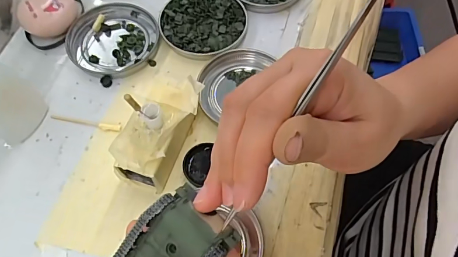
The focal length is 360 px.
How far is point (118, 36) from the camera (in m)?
0.32
